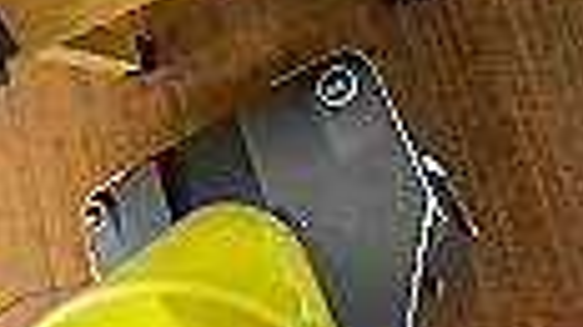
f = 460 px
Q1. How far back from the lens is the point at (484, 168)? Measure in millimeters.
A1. I'd say 838 mm.

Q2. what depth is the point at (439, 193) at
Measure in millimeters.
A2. Maybe 605 mm.

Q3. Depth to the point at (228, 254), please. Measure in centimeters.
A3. About 14.1 cm from the camera.

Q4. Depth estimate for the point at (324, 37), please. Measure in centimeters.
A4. It's roughly 94.1 cm from the lens.

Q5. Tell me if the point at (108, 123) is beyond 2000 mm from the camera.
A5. no

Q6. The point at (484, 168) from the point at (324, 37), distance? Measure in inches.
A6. Just about 15.6 in.

